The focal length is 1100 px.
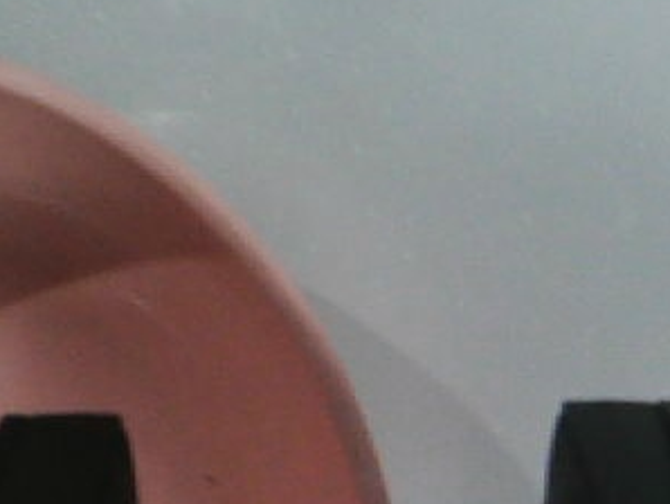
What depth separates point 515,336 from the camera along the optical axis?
0.182 meters

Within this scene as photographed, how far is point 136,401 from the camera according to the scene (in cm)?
18.1

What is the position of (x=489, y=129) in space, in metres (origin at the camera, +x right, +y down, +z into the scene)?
(0.025, -0.020, 0.181)

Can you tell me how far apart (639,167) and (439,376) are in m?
0.047

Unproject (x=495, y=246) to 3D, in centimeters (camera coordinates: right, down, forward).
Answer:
(2.6, -0.1, 18.2)

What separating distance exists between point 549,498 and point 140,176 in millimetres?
79

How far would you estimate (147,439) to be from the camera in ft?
0.595

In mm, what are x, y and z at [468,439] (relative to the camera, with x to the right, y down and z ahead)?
(22, 31, 184)

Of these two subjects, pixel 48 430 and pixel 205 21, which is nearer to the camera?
pixel 48 430

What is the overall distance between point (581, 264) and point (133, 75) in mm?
81

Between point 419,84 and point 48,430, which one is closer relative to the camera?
point 48,430

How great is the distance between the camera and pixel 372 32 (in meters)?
0.183

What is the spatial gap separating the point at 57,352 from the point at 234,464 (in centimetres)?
3.5

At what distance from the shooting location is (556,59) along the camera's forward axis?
179 mm

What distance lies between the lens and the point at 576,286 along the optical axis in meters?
0.180

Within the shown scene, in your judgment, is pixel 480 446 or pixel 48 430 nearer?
pixel 48 430

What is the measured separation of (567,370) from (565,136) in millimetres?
38

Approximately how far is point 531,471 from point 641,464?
82mm

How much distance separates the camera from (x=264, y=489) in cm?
17.5

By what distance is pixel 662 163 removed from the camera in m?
0.177

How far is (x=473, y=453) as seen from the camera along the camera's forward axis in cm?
18.4
